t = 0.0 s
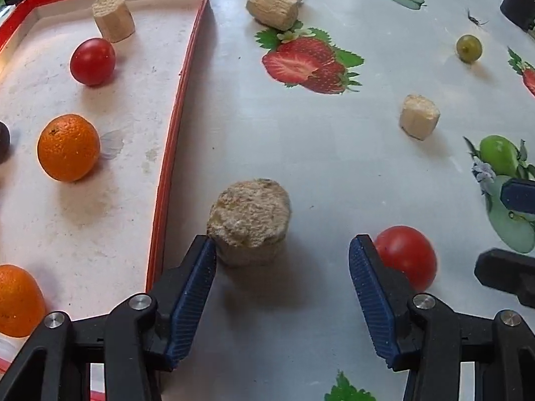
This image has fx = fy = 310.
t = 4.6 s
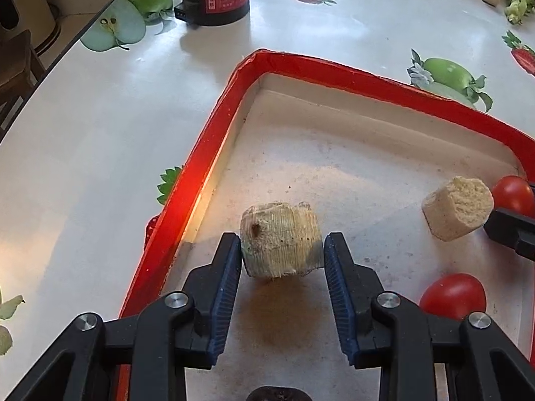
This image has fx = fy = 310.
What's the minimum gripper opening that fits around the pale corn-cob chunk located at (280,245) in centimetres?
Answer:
approx. 3 cm
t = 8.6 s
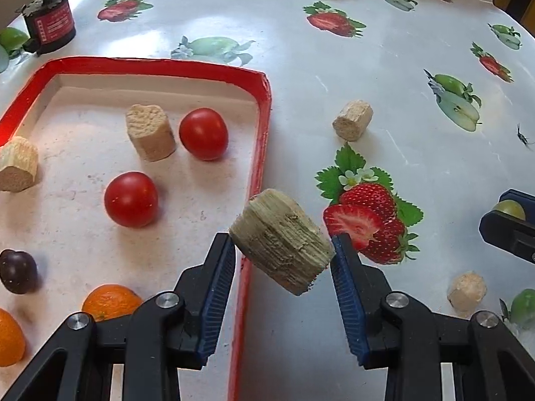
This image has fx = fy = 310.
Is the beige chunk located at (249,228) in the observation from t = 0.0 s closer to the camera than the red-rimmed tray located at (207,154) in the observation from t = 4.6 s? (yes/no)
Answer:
yes
